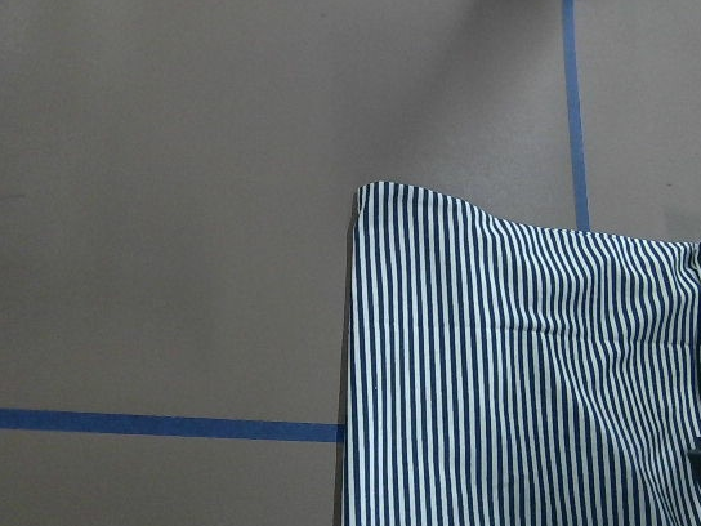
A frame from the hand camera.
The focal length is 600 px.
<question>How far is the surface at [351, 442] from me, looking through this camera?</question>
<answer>About 33.4 cm.</answer>
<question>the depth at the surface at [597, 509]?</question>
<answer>About 34.3 cm.</answer>
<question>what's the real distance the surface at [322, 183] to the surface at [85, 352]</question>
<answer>About 16.8 cm.</answer>
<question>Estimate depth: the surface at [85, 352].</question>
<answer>About 32.4 cm.</answer>
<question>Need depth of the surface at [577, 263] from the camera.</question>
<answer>About 39.4 cm.</answer>
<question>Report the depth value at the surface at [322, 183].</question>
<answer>About 38.0 cm.</answer>
